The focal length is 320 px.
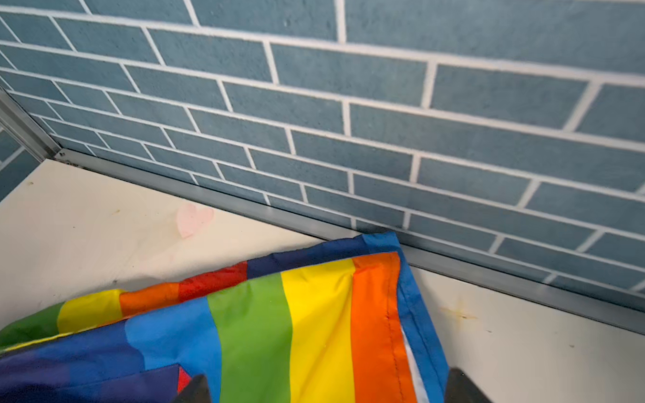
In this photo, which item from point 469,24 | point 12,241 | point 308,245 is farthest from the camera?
point 12,241

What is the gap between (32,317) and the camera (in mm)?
343

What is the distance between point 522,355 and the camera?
30.1 centimetres

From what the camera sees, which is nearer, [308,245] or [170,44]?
[170,44]

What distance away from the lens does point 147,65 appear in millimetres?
317

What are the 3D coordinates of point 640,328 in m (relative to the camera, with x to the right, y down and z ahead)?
(0.302, 0.112, 0.307)

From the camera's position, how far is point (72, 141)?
52.5 centimetres

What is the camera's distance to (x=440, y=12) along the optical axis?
186 mm

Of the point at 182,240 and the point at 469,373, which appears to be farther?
the point at 182,240

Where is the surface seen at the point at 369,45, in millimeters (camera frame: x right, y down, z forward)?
(33, -99, 219)

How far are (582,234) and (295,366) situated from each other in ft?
0.864

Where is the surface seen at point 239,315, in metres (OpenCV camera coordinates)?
(-0.074, 0.096, 0.289)

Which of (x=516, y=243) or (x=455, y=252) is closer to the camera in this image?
(x=516, y=243)

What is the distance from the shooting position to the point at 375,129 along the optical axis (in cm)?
27.5

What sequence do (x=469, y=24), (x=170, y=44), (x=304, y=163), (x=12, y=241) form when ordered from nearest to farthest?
(x=469, y=24) < (x=170, y=44) < (x=304, y=163) < (x=12, y=241)

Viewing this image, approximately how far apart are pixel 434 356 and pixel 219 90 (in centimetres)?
30.4

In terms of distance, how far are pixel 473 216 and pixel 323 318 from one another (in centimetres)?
16.8

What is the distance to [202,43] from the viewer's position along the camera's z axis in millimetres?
270

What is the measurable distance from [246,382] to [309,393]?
5.5 centimetres

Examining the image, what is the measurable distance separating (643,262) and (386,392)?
0.232 m

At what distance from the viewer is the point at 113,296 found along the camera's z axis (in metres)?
0.351

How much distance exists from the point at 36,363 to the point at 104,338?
61 millimetres

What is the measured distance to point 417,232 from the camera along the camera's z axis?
0.365 meters
